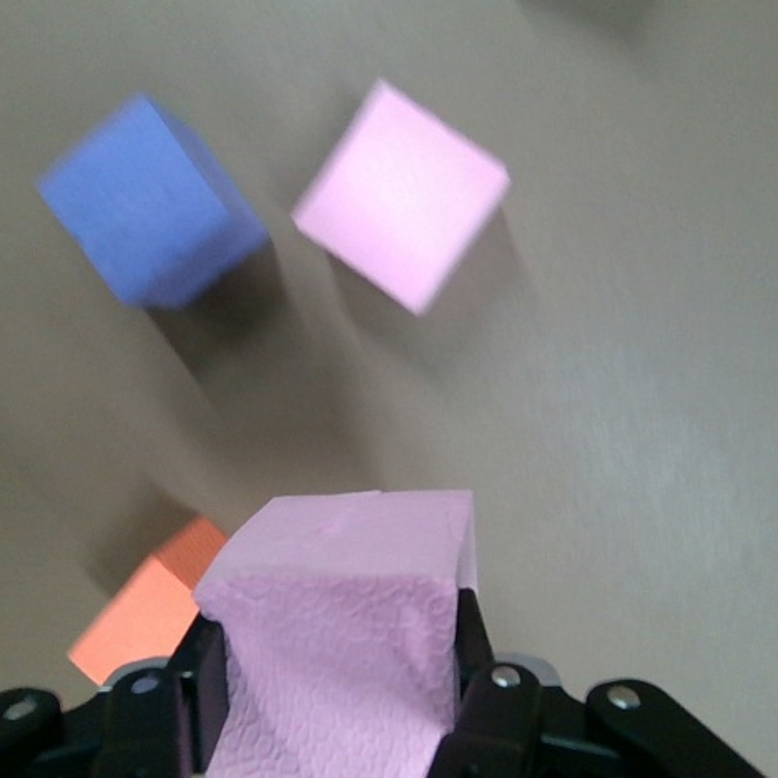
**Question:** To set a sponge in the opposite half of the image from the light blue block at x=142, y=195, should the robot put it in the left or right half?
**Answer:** right

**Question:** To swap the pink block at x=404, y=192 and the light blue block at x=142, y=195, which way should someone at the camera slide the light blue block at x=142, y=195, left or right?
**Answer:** right

